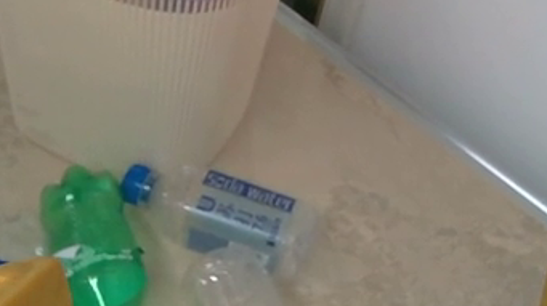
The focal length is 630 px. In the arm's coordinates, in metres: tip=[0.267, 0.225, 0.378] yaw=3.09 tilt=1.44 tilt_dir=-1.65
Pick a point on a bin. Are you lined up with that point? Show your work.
Bin: pixel (113, 48)
Going straight down, the gripper lands: below the picture
Offset right in the picture ≈ -0.104 m
Offset up in the picture ≈ 0.332 m
Picture right, in the arm's axes = (cos(yaw), sin(yaw)) = (cos(3.09), sin(3.09)) = (-0.999, 0.052)
Picture up, in the arm's axes = (-sin(yaw), cos(yaw)) = (-0.052, -0.999)
Move = offset right · picture right + offset up · picture up = -0.104 · (-0.999, 0.052) + 0.332 · (-0.052, -0.999) = (0.087, -0.337) m
Target = tip + move = (0.267, 0.225) + (0.087, -0.337) = (0.354, -0.112) m
Distance to move = √(0.087² + (-0.337)²) = 0.348 m
Lined up (within 0.02 m)? 0.348 ≥ 0.02, so no
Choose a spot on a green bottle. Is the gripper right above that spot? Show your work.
Green bottle: pixel (93, 260)
Going straight down, the gripper lands: below the picture
Offset right in the picture ≈ -0.084 m
Offset up in the picture ≈ 0.218 m
Picture right, in the arm's axes = (cos(yaw), sin(yaw)) = (cos(3.09), sin(3.09)) = (-0.999, 0.052)
Picture up, in the arm's axes = (-sin(yaw), cos(yaw)) = (-0.052, -0.999)
Move = offset right · picture right + offset up · picture up = -0.084 · (-0.999, 0.052) + 0.218 · (-0.052, -0.999) = (0.073, -0.222) m
Target = tip + move = (0.267, 0.225) + (0.073, -0.222) = (0.340, 0.003) m
Distance to move = √(0.073² + (-0.222)²) = 0.234 m
Lined up (within 0.02 m)? 0.234 ≥ 0.02, so no
